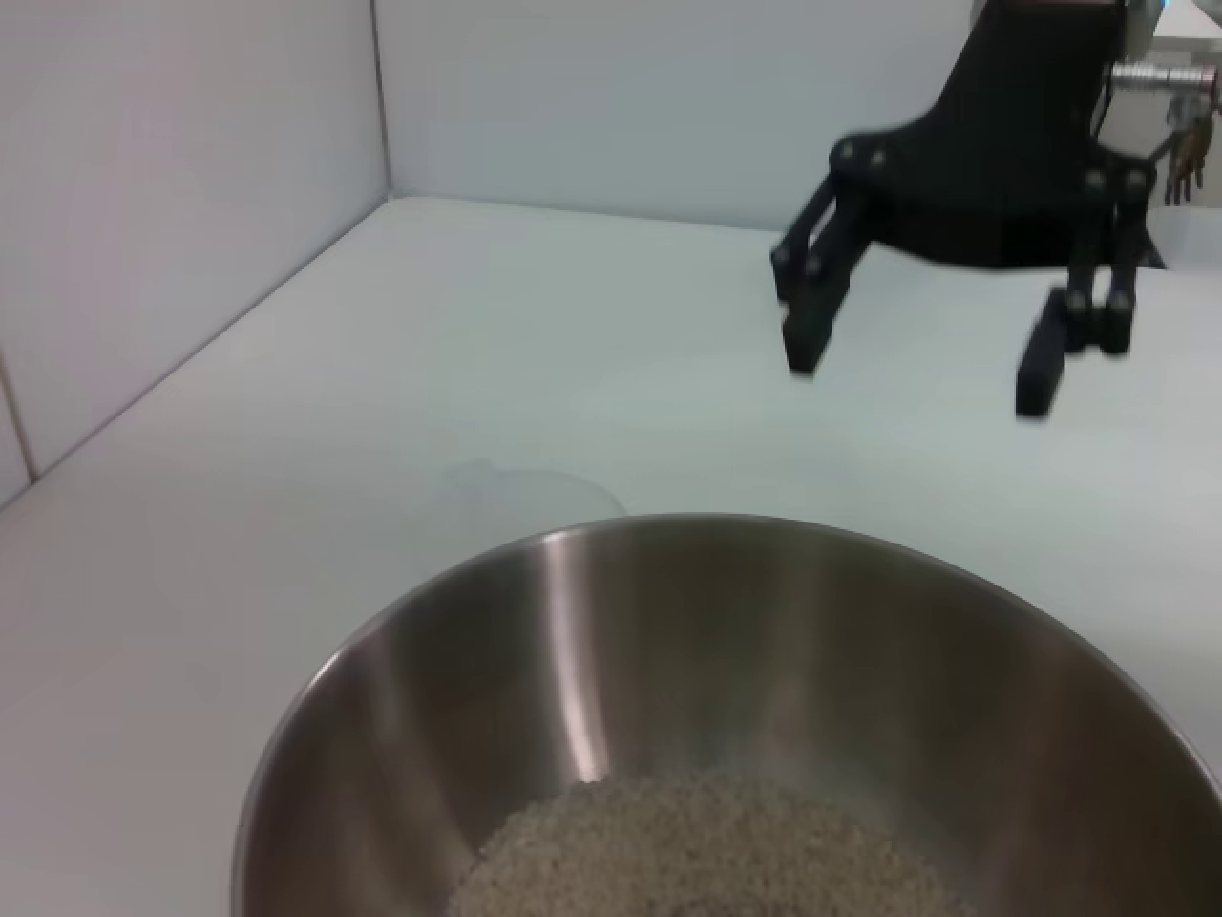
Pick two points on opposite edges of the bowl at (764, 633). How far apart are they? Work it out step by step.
True size ≈ 21.2 cm
Edges: (287, 715), (1161, 715)
Size in pixels = 1161 - 287 = 874 px
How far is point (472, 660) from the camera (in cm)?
33.9
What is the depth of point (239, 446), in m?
0.553
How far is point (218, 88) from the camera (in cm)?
62.2
